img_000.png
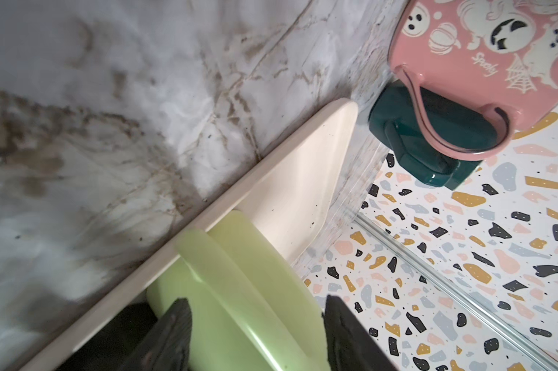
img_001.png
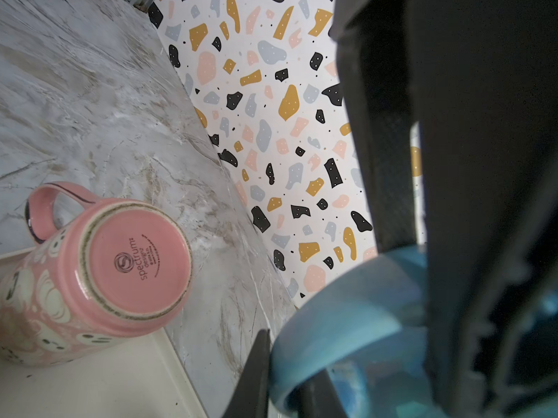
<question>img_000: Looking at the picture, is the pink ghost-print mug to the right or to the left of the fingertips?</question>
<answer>Right</answer>
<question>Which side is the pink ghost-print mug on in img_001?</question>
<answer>Left</answer>
